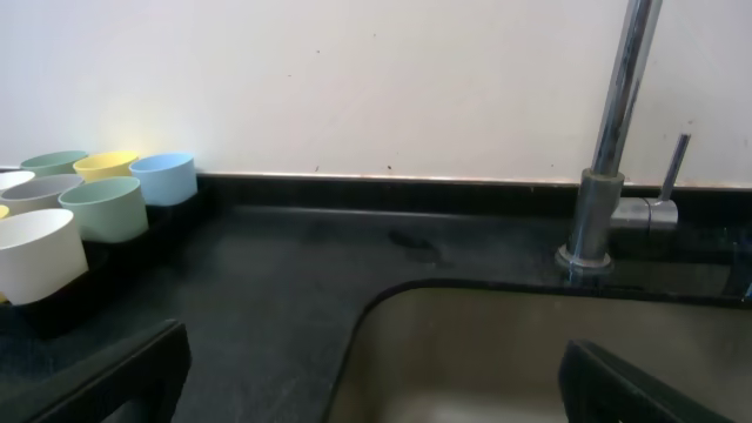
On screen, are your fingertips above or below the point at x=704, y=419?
Above

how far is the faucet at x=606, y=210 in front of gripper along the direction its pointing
About 9.9 inches

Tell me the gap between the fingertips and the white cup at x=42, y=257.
About 14.0 inches

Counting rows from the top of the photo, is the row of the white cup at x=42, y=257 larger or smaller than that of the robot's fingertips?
Smaller

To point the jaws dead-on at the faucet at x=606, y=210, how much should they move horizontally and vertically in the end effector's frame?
Right 8.3 inches; down 3.5 inches

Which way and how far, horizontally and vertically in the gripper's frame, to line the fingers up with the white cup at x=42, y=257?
Left 11.1 inches; down 4.2 inches

